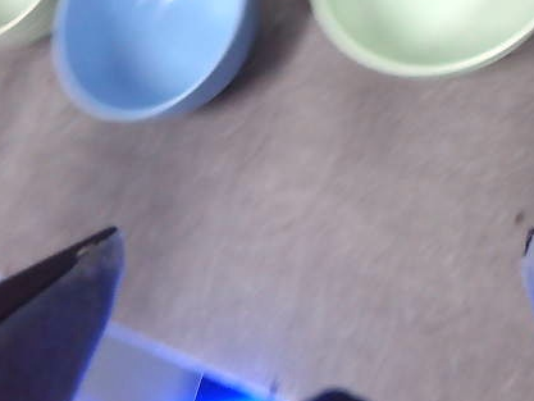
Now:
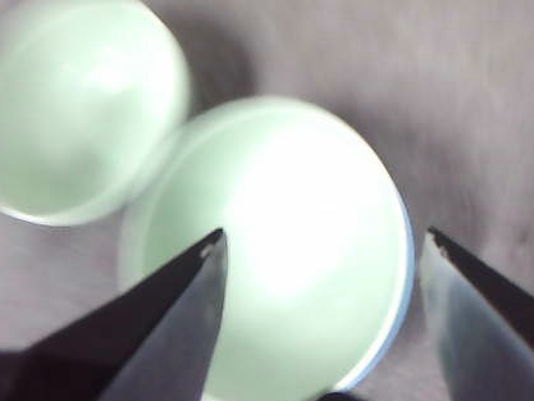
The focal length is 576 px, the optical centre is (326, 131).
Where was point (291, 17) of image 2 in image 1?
out of view
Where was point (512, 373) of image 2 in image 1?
on the gripper
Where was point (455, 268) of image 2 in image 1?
on the gripper
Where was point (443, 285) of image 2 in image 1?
on the gripper
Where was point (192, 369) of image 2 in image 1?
on the gripper
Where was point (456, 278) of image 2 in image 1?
on the gripper
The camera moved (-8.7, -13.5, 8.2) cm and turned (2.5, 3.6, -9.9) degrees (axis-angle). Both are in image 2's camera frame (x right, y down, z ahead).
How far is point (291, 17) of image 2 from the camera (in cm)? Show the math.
Same point in image 1: out of view, so can't triangulate
Estimated depth ≈ 36.8 cm
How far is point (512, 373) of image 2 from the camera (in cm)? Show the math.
Same point in image 1: it moves with the camera, so can't triangulate
Estimated depth ≈ 8.6 cm
